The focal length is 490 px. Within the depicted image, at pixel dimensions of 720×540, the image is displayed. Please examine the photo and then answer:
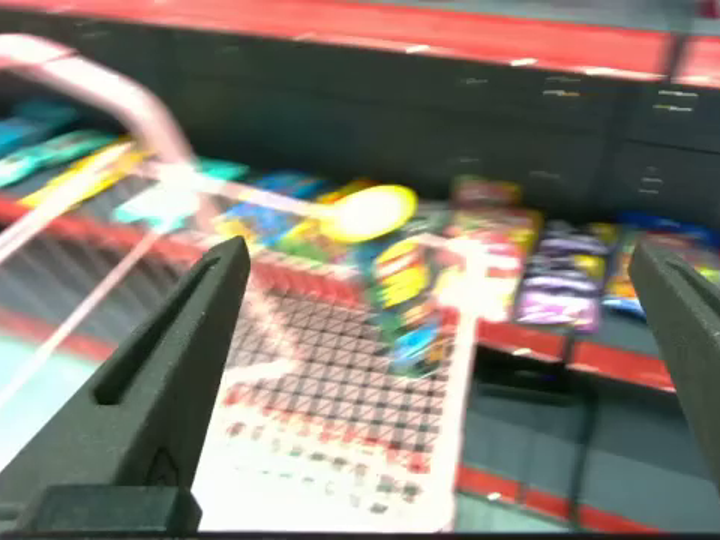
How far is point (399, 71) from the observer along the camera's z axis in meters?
0.81

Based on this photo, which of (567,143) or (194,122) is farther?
(194,122)

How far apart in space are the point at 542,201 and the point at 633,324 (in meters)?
0.29

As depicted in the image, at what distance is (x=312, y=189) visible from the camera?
971 millimetres

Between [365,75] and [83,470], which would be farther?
[365,75]

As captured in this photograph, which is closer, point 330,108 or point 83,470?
point 83,470

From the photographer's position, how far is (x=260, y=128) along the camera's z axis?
1.00 metres

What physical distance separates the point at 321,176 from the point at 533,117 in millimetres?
444

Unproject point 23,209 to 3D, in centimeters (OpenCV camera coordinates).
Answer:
(-66.8, -12.0, 102.9)

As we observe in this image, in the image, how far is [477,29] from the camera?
459 mm

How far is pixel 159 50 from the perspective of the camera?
97.0 centimetres

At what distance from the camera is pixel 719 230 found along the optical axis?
2.517ft

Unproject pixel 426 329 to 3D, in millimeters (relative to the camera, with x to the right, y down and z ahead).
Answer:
(70, 62, 495)

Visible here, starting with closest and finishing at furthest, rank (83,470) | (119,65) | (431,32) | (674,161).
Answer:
(83,470), (431,32), (674,161), (119,65)

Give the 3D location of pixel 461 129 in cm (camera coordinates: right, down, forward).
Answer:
(17.8, -24.4, 83.6)

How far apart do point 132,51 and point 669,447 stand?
1.34 m

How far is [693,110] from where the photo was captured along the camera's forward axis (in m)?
0.67

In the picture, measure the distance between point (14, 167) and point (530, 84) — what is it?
1.08 m

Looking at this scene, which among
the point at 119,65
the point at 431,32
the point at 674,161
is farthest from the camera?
the point at 119,65

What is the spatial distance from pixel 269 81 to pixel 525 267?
1.901ft

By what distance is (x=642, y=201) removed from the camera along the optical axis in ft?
2.59

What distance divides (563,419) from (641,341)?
41.0 centimetres

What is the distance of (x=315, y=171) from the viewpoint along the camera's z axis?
1.02m
